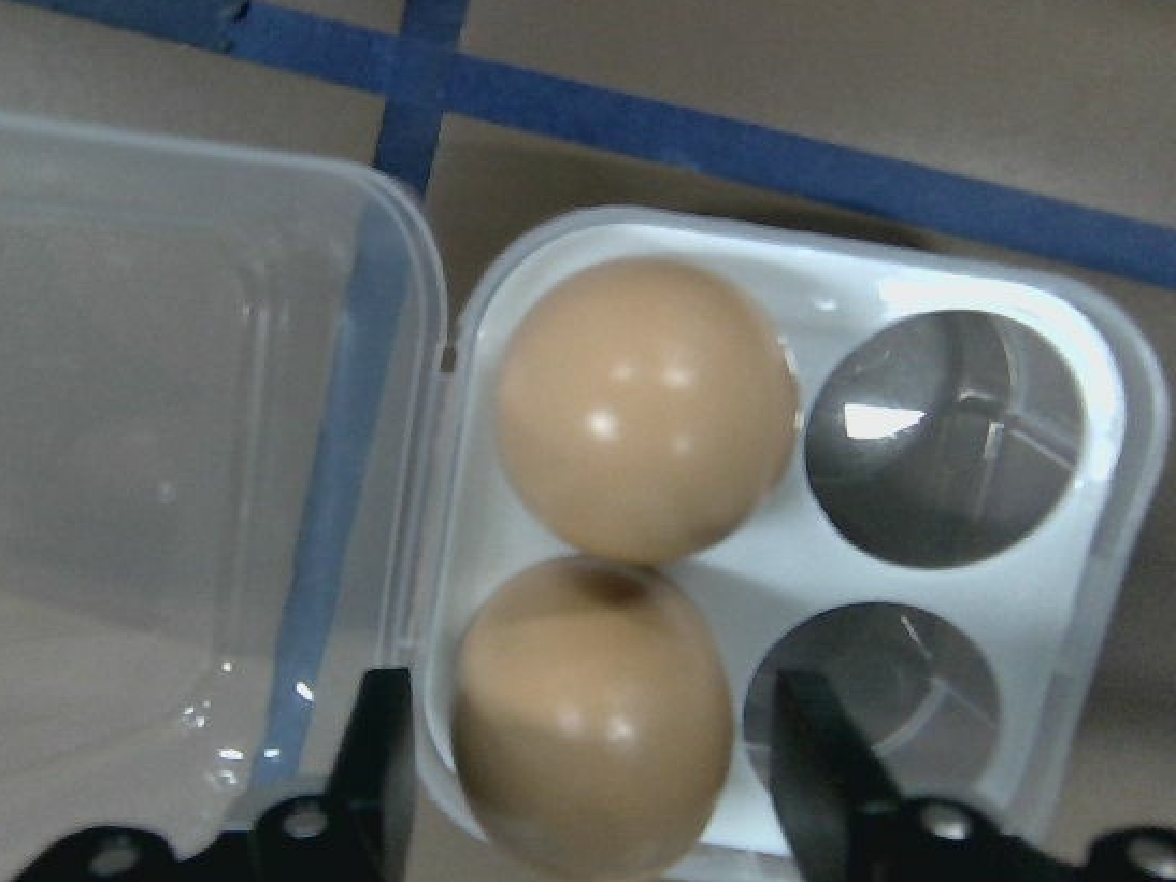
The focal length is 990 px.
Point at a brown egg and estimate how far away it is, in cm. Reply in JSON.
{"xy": [590, 726], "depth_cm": 12.8}
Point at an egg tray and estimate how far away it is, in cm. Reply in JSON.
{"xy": [934, 551], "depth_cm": 15.7}
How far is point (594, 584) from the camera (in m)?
0.142
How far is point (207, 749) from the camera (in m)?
0.187
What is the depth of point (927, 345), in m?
0.165
